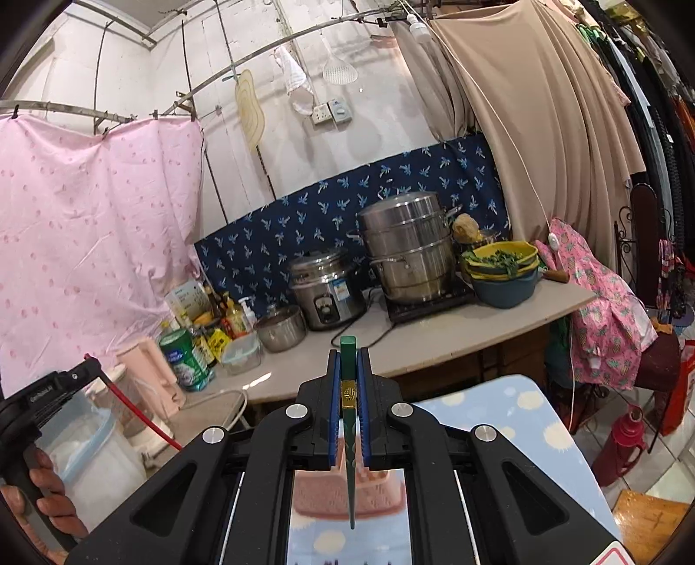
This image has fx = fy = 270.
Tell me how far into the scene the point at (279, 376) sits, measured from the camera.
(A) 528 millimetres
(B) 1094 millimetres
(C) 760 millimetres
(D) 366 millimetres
C

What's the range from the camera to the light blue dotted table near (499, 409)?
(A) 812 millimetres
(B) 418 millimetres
B

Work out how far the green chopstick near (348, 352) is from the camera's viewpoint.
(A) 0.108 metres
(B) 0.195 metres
A

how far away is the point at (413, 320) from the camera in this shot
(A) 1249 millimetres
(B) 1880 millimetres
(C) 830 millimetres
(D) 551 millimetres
C

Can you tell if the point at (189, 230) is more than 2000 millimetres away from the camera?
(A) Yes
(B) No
B

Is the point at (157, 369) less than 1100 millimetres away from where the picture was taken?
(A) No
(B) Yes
B

